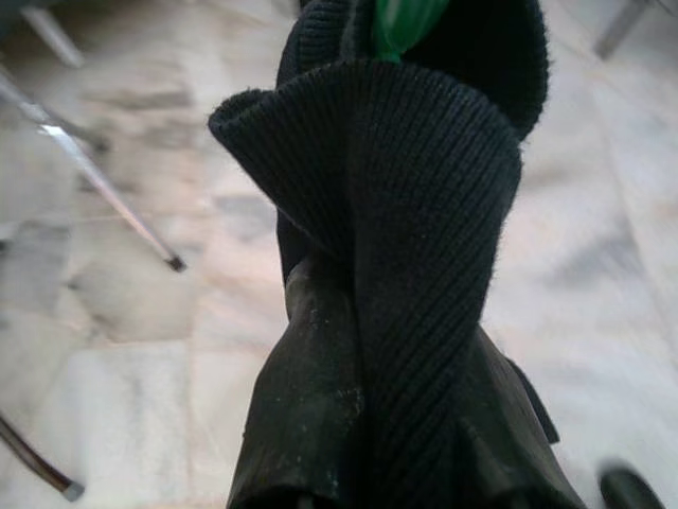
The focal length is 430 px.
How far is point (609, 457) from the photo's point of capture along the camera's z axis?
0.649 metres

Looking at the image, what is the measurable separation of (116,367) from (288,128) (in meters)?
0.901

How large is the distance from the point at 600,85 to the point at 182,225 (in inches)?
39.01

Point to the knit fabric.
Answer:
(413, 244)

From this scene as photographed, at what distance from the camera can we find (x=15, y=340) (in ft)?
2.830

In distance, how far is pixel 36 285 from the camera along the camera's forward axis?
2.965 ft

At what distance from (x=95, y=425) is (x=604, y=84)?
1.284 meters

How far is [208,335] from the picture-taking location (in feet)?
2.680

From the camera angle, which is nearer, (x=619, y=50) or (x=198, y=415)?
(x=198, y=415)

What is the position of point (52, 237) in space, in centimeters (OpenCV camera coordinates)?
(-66.1, -4.3, 95.1)

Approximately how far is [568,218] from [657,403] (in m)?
0.357

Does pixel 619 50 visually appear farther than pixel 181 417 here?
Yes

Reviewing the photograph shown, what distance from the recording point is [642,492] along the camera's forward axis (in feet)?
1.997

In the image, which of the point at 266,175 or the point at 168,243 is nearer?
the point at 266,175

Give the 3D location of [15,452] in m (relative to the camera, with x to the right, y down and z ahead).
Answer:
(-0.551, 0.328, 0.705)

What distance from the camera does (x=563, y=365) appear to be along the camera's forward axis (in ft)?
2.360

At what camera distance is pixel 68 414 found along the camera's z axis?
79.7cm

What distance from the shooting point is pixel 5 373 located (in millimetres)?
841
